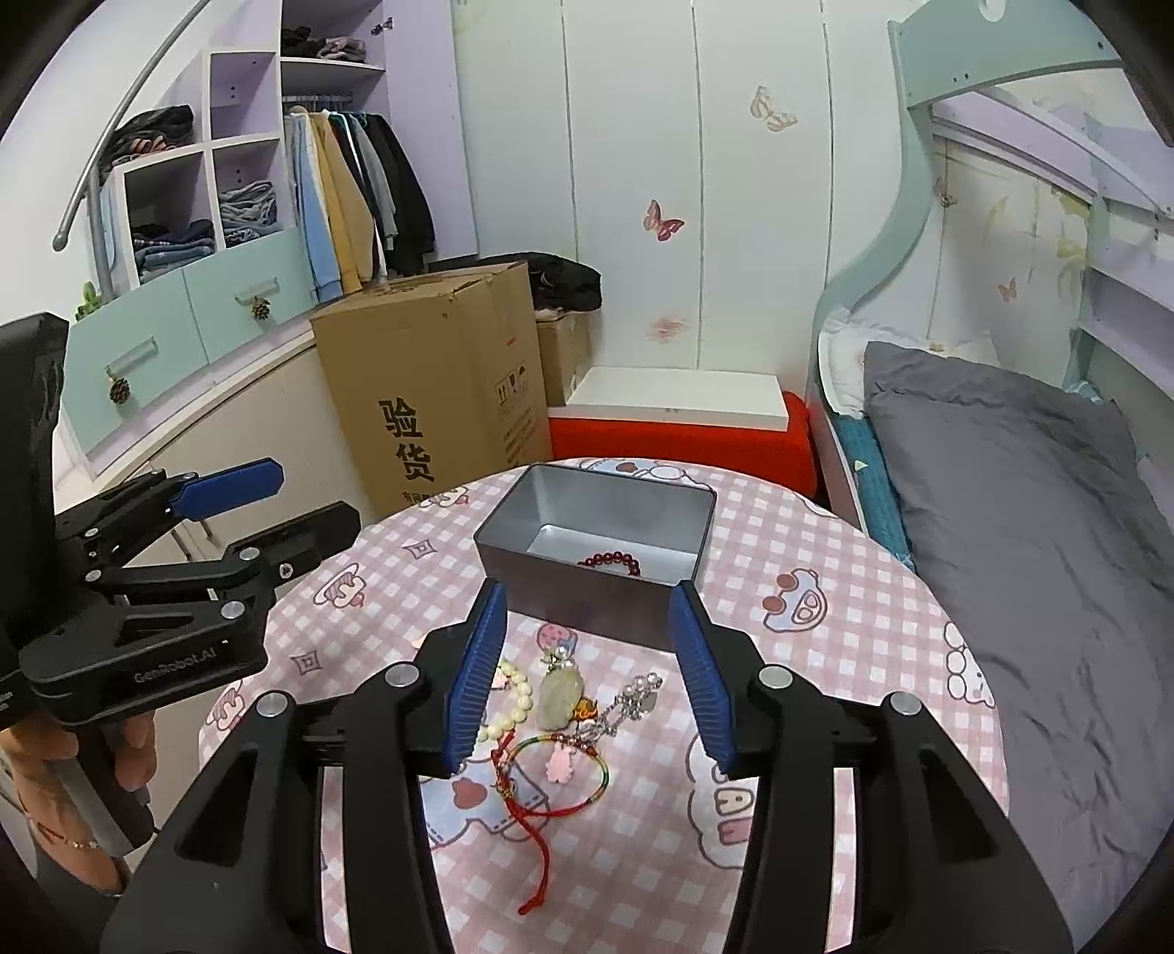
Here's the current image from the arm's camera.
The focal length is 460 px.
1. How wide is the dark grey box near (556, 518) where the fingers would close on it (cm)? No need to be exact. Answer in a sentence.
Edge to edge, the dark grey box near (556, 518) spans 11 cm.
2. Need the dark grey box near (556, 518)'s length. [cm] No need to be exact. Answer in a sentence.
Physically, the dark grey box near (556, 518) is about 16 cm in length.
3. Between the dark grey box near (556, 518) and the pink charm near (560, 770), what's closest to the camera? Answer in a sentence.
In this photo, of the dark grey box near (556, 518) and the pink charm near (560, 770), the one closer to the camera is the pink charm.
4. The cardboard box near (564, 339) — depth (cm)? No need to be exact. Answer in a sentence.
Relative to the camera, the cardboard box near (564, 339) sits at a depth of 121 cm.
